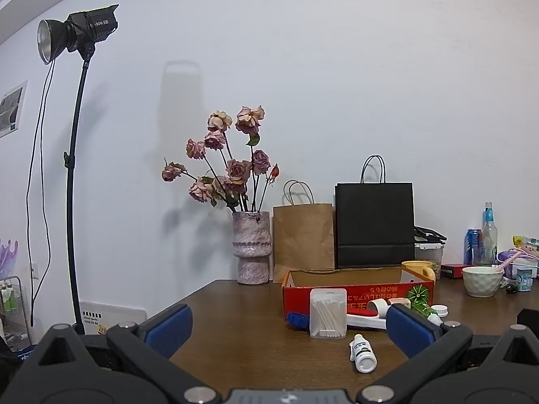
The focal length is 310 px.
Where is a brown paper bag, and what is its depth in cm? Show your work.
Pixel: (304, 243)
Opposite edges: (273, 231), (333, 230)
Span in the image = sqrt((333 - 273)^2 + (231 - 230)^2) = 60 px
Real span ≈ 20.6 cm
Distance from the camera = focal length * real span / span in the image = 310 * 20.6 / 60 = 106.4 cm
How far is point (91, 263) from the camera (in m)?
1.181
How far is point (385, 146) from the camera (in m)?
1.037
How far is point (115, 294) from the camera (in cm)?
117.3
